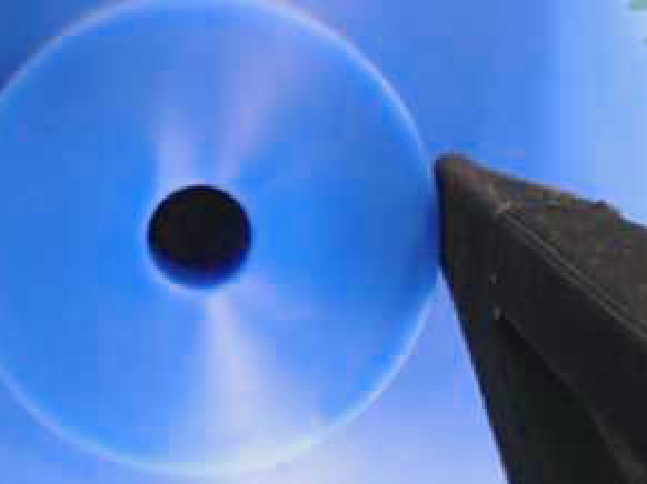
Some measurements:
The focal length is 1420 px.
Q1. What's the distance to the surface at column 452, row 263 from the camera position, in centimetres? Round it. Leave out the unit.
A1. 16

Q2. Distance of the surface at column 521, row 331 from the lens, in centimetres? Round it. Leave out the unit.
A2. 14

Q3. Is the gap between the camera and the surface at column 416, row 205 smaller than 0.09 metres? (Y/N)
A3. N

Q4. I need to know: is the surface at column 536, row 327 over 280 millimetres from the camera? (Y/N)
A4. N

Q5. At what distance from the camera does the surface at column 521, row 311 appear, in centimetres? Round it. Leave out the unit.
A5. 14

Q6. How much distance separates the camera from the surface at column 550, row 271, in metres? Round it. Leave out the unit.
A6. 0.13

